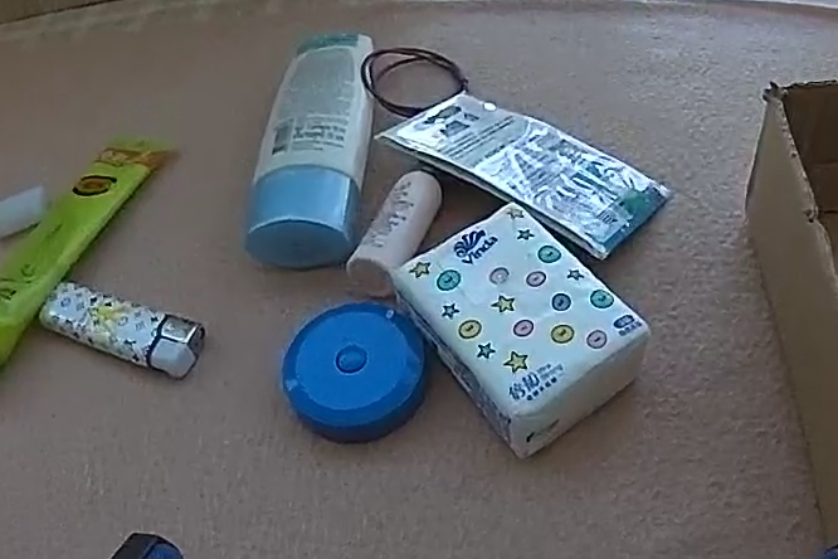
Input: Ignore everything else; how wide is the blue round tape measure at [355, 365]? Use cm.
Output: about 4.9 cm
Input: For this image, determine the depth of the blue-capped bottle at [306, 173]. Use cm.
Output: about 29.3 cm
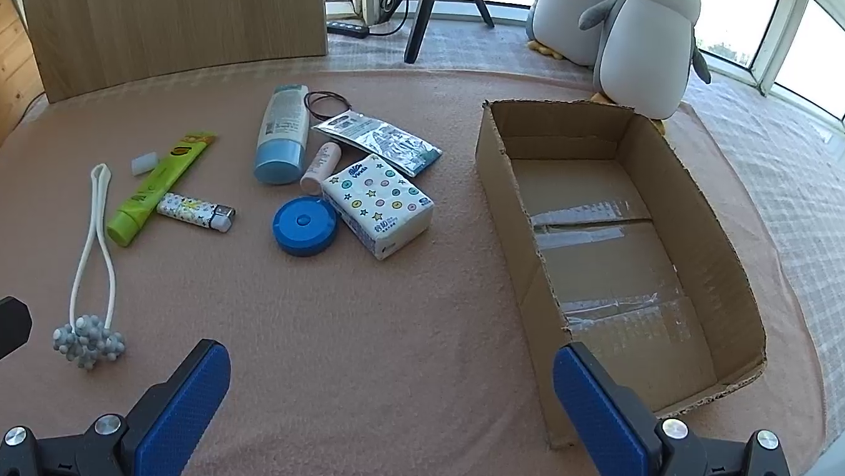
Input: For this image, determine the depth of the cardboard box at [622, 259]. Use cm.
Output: about 27.4 cm
